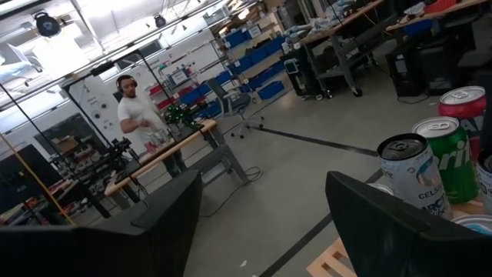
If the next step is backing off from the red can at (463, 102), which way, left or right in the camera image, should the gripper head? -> Left.
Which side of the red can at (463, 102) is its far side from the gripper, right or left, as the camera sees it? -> Right.
